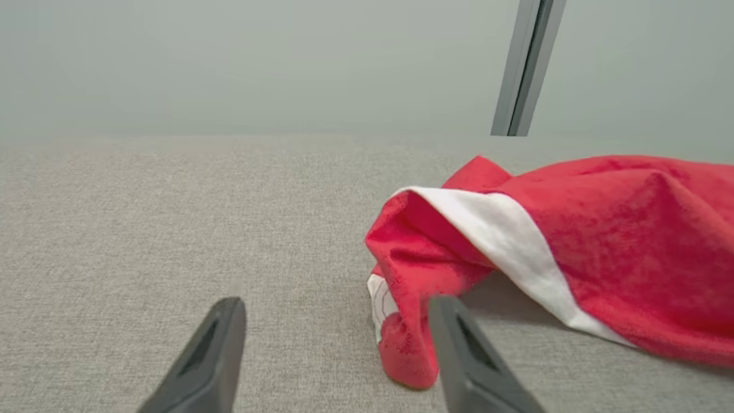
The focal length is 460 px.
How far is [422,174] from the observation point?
1.159 ft

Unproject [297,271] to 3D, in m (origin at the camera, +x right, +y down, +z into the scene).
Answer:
(-0.036, 0.034, 0.241)

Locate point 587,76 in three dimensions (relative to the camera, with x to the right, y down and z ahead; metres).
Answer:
(0.334, -0.194, 0.745)

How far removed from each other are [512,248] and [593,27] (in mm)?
642

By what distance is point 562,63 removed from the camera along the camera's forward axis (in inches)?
28.95

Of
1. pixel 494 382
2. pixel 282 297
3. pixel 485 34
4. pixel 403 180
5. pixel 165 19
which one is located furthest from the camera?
pixel 485 34

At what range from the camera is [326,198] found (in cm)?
31.4

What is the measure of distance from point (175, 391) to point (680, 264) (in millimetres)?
207

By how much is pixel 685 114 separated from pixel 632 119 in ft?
0.283

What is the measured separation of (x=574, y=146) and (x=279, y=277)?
313 mm

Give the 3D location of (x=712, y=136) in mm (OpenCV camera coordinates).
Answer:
(576, -115, 802)

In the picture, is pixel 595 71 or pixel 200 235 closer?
pixel 200 235

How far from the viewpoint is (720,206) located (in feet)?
0.674

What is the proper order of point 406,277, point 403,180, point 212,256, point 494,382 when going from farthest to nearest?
point 403,180 → point 212,256 → point 406,277 → point 494,382

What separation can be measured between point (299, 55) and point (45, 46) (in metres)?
0.343

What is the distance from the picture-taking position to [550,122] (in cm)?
78.0

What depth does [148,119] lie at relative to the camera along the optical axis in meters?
0.698

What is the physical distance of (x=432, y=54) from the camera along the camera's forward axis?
2.297 feet

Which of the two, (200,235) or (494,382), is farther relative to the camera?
(200,235)

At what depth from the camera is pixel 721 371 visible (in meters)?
0.198

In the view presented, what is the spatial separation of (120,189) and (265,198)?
0.104m

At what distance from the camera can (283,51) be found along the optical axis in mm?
674

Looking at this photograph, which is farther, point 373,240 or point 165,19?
point 165,19
